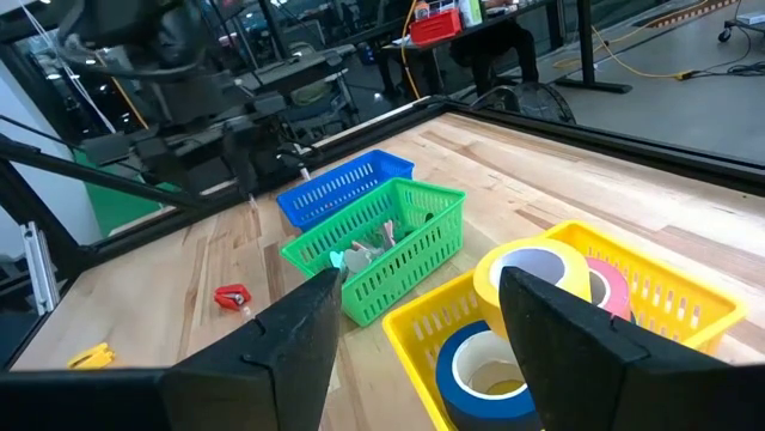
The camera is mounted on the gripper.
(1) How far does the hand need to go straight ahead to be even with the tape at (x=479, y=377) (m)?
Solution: 0.074 m
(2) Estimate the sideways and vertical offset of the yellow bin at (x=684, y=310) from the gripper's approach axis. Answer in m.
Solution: right 0.146 m, then down 0.063 m
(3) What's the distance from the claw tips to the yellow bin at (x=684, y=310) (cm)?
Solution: 17.7 cm
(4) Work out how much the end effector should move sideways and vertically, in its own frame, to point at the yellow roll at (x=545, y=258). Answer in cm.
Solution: right 7.9 cm, then down 4.5 cm
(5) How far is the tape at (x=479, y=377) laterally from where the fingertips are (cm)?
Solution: right 3.9 cm
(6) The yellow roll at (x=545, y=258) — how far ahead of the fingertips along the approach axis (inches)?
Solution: 4.2 in
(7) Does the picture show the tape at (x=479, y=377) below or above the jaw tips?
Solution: below
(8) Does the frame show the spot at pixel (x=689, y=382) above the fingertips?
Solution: no
